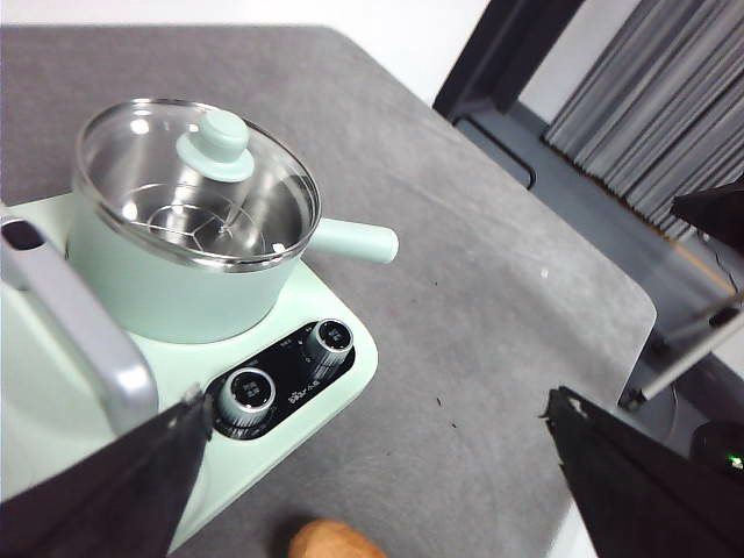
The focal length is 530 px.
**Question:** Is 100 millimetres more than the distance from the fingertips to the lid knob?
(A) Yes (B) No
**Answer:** (B) No

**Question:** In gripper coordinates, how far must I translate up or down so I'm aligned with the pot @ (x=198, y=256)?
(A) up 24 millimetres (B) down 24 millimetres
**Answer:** (B) down 24 millimetres

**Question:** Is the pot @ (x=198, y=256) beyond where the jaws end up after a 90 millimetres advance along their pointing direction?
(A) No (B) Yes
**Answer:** (B) Yes

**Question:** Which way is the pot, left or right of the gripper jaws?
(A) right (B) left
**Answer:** (B) left

